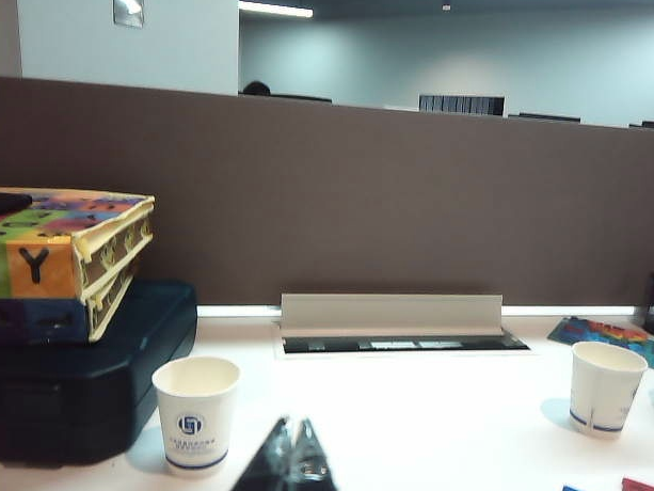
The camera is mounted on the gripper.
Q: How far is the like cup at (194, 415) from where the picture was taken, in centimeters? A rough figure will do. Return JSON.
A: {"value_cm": 40}
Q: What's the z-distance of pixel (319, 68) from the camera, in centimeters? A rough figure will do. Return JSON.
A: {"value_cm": 576}
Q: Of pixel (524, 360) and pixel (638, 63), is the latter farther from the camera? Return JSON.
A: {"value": true}
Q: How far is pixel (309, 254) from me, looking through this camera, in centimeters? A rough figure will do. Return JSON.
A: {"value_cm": 76}
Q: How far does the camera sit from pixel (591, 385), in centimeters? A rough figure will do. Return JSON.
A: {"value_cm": 50}
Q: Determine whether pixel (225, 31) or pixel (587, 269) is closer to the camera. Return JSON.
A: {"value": "pixel (587, 269)"}
